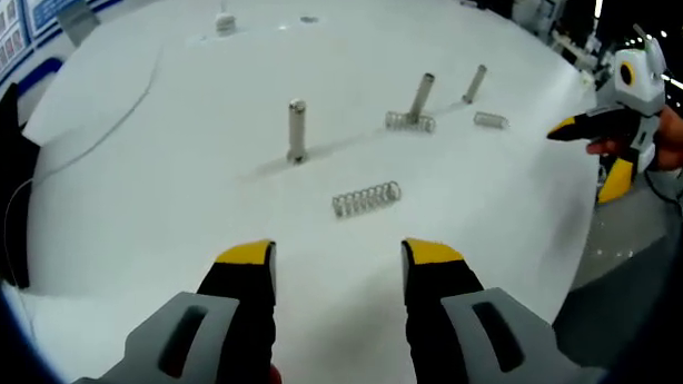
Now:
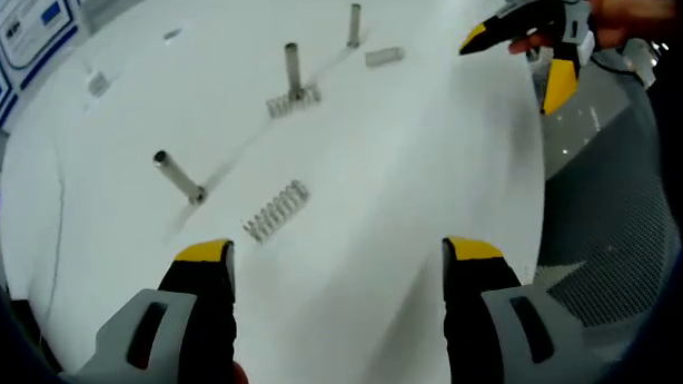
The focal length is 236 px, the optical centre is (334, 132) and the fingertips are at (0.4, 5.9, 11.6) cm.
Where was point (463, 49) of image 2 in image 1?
[551, 134]
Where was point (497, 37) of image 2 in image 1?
[581, 133]
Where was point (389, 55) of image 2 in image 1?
[495, 121]
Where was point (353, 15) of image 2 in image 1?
[477, 74]
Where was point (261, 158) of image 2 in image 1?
[369, 154]
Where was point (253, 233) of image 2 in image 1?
[337, 208]
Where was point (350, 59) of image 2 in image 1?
[463, 111]
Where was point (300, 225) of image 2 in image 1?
[381, 219]
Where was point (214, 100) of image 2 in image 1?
[339, 91]
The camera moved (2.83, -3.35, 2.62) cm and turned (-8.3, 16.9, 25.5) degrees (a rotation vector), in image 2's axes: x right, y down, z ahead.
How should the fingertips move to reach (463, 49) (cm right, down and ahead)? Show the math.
In image 1: (551, 134)
Lens distortion: too large to triangulate
Depth ≈ 23.8 cm
Right of the camera ≈ 15.3 cm
Down from the camera ≈ -9.8 cm
From the fingertips = (right, down, depth) − fingertips = (15.3, -9.8, 23.8) − (0.4, 5.9, 11.6) = (14.9, -15.7, 12.2) cm
Is that point where the fingertips would close? no
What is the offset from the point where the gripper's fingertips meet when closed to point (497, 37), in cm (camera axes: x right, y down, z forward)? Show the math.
In image 1: (581, 133)
Lens distortion: too large to triangulate
Depth ≈ 20.8 cm
Right of the camera ≈ 18.8 cm
Down from the camera ≈ -10.9 cm
From the fingertips = (right, down, depth) − fingertips = (18.8, -10.9, 20.8) − (0.4, 5.9, 11.6) = (18.4, -16.8, 9.2) cm
Is that point where the fingertips would close? no
